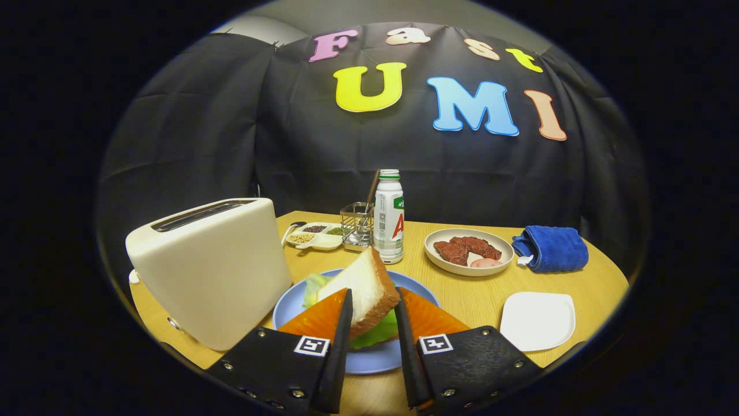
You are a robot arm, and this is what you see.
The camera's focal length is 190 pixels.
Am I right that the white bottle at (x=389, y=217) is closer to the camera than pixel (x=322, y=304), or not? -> No
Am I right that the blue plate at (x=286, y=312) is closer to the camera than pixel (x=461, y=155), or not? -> Yes
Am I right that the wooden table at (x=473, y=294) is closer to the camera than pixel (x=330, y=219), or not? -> Yes
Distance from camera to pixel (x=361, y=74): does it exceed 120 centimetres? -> No
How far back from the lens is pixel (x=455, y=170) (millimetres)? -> 639 millimetres
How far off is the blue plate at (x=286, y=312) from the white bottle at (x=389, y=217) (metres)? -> 0.266 metres
